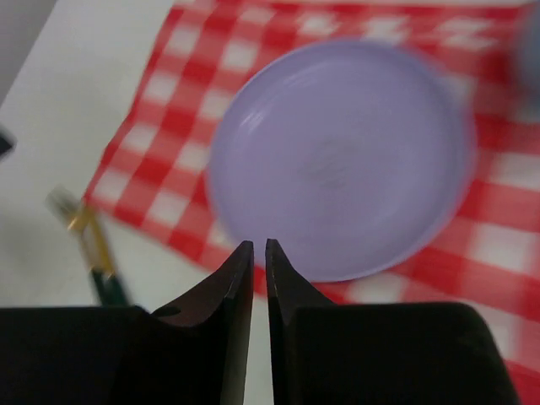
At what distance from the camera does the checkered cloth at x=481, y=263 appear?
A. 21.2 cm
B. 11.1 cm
A.
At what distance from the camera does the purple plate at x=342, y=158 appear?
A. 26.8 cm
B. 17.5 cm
A.
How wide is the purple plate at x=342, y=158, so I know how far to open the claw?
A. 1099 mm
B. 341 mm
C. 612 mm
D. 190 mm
D.
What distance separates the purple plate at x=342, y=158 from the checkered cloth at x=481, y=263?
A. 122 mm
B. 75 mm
A.
